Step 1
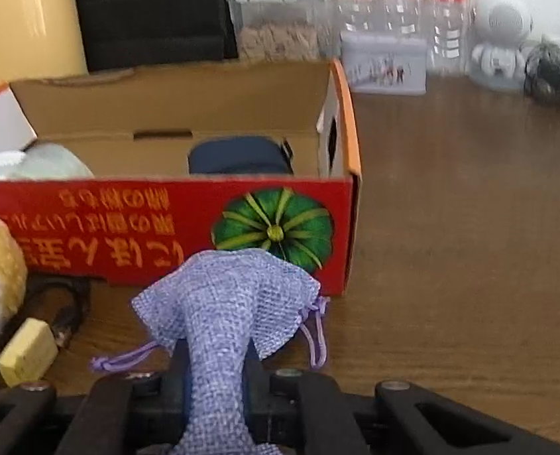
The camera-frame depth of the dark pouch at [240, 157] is 334 mm.
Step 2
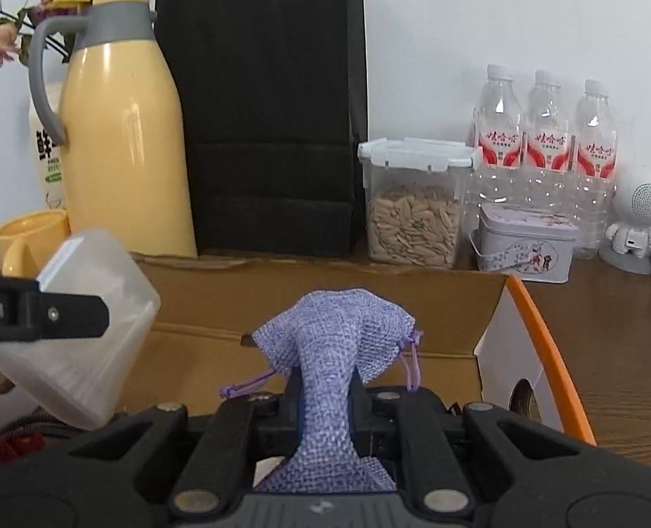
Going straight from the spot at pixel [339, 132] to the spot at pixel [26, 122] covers 665 mm.
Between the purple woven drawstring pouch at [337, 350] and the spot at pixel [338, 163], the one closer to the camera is the purple woven drawstring pouch at [337, 350].
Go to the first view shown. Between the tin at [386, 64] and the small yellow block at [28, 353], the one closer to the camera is the small yellow block.
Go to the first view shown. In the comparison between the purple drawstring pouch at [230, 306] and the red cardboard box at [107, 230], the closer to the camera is the purple drawstring pouch.
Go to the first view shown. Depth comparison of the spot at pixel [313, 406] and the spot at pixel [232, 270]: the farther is the spot at pixel [232, 270].
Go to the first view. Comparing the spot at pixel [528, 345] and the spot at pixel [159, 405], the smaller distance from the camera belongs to the spot at pixel [159, 405].
